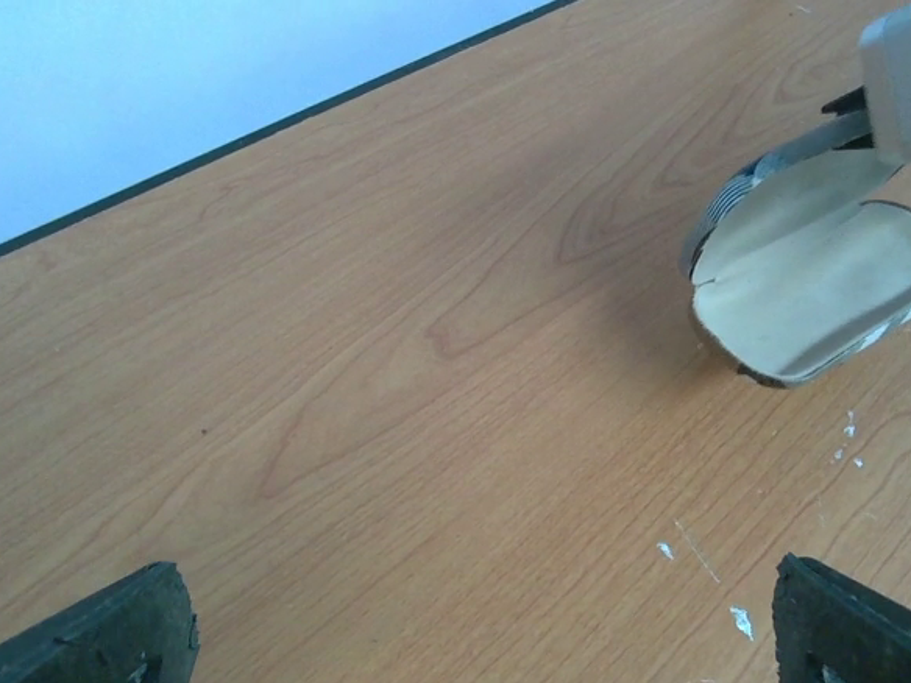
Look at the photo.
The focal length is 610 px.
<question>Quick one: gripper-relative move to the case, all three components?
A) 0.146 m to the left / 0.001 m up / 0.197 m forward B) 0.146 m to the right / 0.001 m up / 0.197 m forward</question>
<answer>B</answer>
